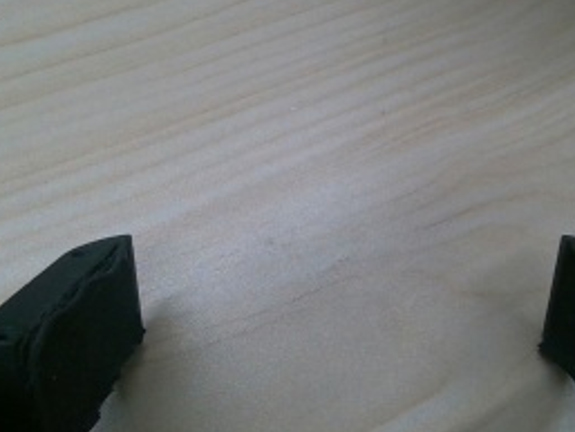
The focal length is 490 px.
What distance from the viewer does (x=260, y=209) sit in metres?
0.116

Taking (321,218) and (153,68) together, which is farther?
(153,68)

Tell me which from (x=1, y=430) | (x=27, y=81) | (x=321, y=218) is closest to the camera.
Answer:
(x=1, y=430)

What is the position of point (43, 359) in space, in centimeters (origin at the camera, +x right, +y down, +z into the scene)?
(-3.1, 1.8, 6.1)

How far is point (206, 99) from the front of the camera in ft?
0.440

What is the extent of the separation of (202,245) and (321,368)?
0.039 metres

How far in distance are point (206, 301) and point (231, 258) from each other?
1.1cm

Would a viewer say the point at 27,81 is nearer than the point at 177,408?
No

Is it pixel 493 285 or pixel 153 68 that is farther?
pixel 153 68

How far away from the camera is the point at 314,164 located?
0.400 feet

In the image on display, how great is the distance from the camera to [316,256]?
10.9cm

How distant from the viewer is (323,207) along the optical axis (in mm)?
116

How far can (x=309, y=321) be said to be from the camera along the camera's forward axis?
4.01 inches

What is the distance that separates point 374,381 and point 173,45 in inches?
4.30

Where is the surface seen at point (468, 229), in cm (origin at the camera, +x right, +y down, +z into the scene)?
(4.2, 0.3, 11.1)

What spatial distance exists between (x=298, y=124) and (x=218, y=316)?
0.055m

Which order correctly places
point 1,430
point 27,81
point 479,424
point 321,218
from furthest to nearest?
point 27,81
point 321,218
point 479,424
point 1,430

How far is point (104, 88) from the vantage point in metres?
0.137

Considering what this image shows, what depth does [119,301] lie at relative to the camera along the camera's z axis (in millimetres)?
81

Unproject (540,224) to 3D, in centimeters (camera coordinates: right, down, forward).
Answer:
(5.9, 0.2, 11.1)

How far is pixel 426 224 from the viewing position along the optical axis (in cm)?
11.2

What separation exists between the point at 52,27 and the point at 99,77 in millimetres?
28

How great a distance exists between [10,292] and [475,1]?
15.2 centimetres
